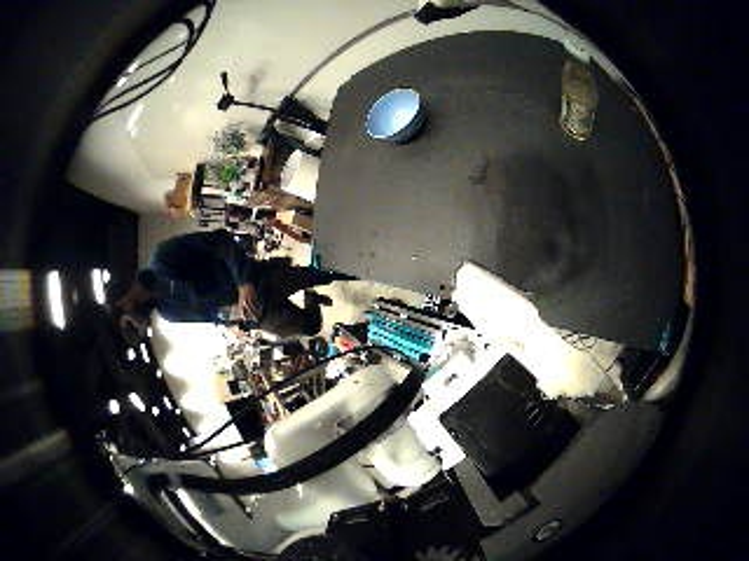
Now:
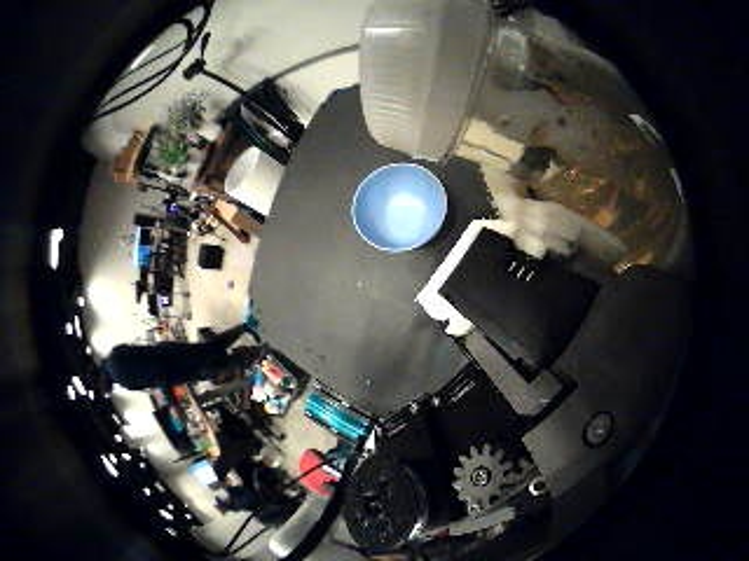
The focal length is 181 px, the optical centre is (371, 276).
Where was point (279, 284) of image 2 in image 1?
[333, 213]
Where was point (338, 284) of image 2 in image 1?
[374, 187]
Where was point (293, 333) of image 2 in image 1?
[348, 242]
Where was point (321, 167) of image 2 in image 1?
[347, 129]
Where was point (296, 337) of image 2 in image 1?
[350, 245]
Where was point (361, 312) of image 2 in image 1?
[394, 196]
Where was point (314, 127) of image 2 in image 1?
[334, 111]
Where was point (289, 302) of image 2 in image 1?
[342, 221]
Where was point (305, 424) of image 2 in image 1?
hidden
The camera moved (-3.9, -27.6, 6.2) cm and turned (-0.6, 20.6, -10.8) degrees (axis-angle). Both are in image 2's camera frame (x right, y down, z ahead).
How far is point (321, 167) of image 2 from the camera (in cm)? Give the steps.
In image 1: (347, 129)
Lens distortion: too large to triangulate
Depth ≈ 42.5 cm
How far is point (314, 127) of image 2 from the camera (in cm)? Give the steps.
In image 1: (334, 111)
Lens distortion: too large to triangulate
Depth ≈ 45.3 cm
